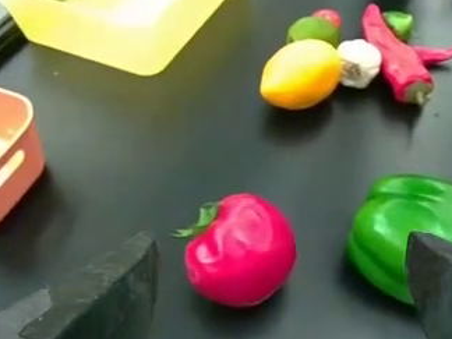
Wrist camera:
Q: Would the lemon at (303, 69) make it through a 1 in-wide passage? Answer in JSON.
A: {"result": false}
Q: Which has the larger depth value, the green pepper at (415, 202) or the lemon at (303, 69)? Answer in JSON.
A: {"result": "lemon"}
